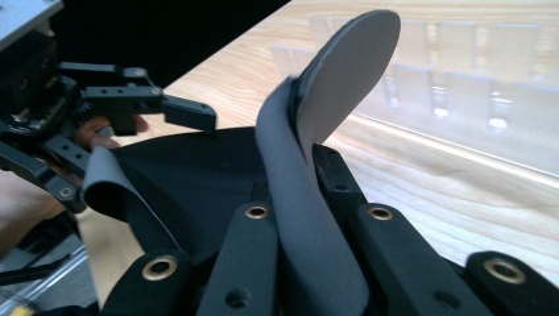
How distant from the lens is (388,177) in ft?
0.760

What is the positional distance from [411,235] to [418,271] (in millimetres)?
13

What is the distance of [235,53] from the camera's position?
527 millimetres

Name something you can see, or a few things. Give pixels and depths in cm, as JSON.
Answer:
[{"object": "grey strap", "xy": [310, 217], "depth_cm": 7.0}]

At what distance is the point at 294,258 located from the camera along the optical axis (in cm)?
6.6

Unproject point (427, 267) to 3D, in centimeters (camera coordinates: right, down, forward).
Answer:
(3.0, 2.2, 5.7)

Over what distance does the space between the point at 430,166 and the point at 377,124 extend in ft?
0.228

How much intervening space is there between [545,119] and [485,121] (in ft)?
0.106

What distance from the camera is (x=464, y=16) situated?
1.192ft

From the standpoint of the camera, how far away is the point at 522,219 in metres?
0.178

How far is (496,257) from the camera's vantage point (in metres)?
0.061

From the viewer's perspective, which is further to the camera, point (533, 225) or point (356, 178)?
point (356, 178)

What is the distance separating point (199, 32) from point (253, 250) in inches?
39.26

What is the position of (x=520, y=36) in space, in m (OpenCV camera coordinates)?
(0.177, -0.089, 0.209)

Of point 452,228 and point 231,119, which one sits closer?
point 452,228

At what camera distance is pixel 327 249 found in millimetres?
66

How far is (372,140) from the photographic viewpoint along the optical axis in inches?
10.43

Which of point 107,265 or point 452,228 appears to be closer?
point 452,228
